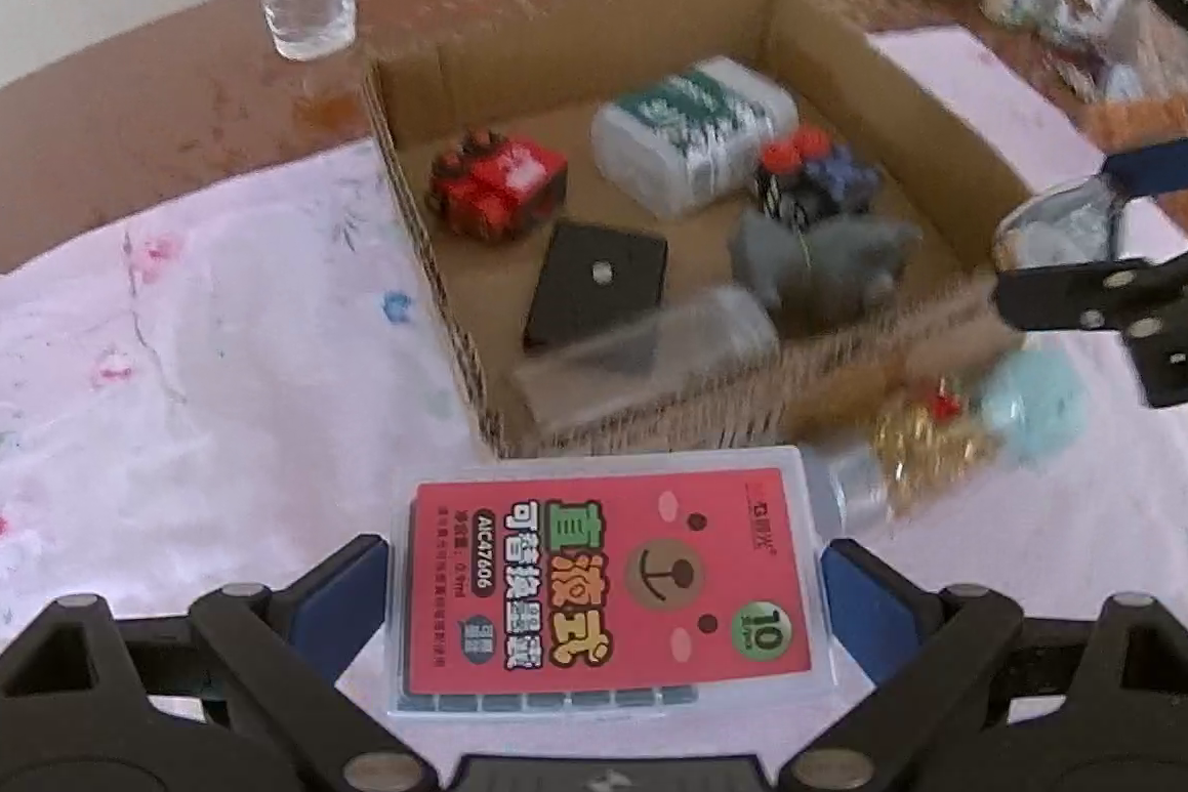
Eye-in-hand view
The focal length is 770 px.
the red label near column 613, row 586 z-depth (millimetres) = 140
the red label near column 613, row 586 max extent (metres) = 0.08
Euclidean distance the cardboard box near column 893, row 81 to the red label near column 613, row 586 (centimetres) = 32
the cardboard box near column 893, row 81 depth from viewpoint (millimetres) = 352
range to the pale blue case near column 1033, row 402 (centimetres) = 29
